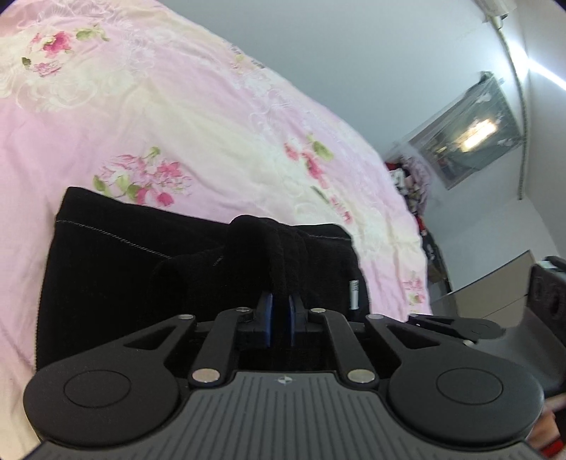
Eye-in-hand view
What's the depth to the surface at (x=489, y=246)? 2.33 metres.
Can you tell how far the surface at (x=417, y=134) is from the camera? 1.87 metres.
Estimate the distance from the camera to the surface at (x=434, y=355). 0.06 metres.
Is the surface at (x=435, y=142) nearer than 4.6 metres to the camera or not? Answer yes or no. Yes.
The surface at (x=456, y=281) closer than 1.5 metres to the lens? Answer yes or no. No.
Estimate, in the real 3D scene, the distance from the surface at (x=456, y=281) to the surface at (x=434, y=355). 3.29 metres.
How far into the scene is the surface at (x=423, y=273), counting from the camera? 0.62 metres.
